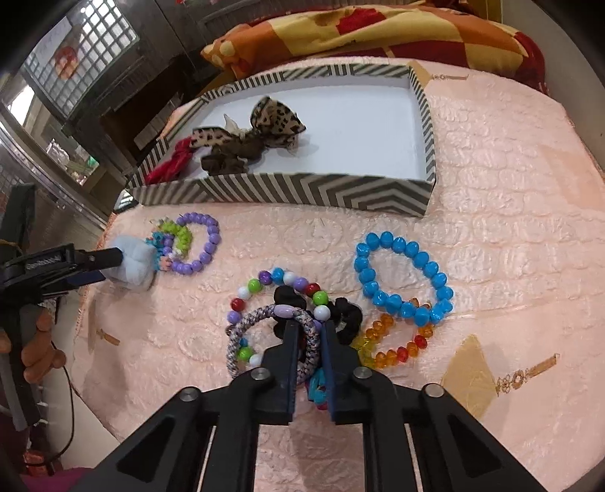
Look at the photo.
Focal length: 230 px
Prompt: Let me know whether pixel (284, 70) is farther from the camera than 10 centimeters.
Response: yes

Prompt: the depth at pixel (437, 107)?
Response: 19.5 centimeters

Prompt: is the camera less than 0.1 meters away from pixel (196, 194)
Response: no

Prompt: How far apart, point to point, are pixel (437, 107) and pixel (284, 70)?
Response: 21.0 centimeters

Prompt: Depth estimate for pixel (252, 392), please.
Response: 6.8 centimeters

